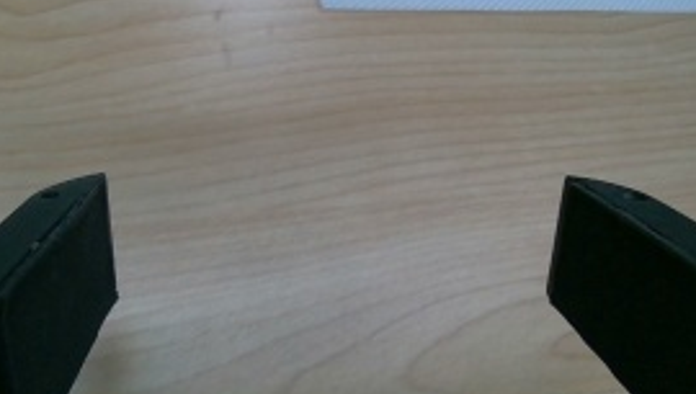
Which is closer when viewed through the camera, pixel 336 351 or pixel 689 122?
pixel 336 351

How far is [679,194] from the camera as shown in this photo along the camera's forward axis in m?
0.189

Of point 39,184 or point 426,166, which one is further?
point 426,166

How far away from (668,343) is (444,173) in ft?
0.304

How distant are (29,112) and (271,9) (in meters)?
0.083

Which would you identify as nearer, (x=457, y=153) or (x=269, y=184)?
(x=269, y=184)

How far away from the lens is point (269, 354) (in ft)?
0.412

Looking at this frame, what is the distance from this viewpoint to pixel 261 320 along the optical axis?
0.129 meters

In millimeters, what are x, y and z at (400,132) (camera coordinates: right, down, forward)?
(15, -19, 170)

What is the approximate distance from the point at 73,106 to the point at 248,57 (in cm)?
5.4

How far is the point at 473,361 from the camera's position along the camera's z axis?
139 mm

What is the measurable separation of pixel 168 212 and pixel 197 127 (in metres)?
0.027

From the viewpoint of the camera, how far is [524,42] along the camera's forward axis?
20.9 cm

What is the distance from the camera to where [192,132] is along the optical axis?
14.9cm

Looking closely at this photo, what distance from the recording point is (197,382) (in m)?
0.118

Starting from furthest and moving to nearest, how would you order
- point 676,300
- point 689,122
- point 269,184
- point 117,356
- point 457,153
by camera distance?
point 689,122 → point 457,153 → point 269,184 → point 117,356 → point 676,300

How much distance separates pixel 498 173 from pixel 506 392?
6.3cm

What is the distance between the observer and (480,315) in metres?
0.146

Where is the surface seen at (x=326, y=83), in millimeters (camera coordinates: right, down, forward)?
(-7, -35, 171)

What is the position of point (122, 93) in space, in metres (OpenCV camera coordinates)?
(-0.063, -0.029, 0.149)

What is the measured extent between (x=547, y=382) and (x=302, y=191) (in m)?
0.076

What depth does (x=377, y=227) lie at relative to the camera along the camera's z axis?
0.494 ft

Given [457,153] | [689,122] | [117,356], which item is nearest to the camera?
[117,356]
